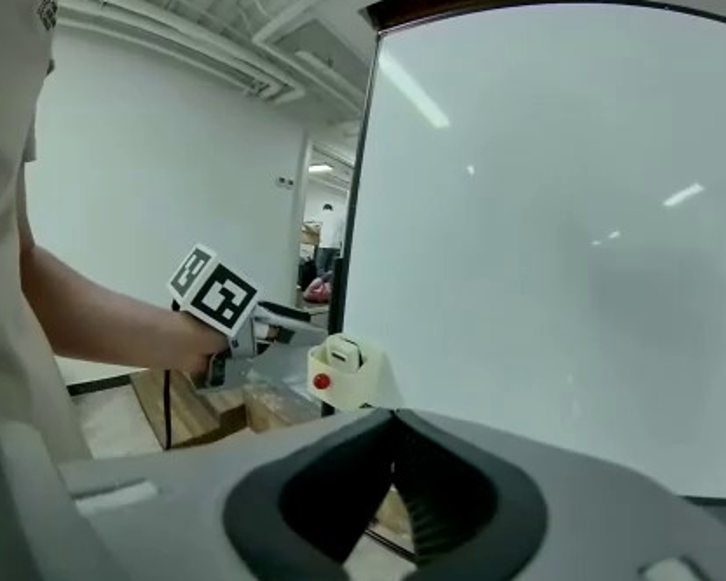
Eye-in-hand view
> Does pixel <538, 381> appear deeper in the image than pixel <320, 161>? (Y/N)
N
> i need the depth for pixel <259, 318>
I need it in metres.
around 0.31 m
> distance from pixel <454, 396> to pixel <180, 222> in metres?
around 2.31 m
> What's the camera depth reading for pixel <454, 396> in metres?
around 0.44 m
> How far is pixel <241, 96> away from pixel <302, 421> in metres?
around 2.68 m
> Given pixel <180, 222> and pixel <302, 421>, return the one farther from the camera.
pixel <180, 222>
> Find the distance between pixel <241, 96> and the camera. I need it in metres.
around 2.02 m
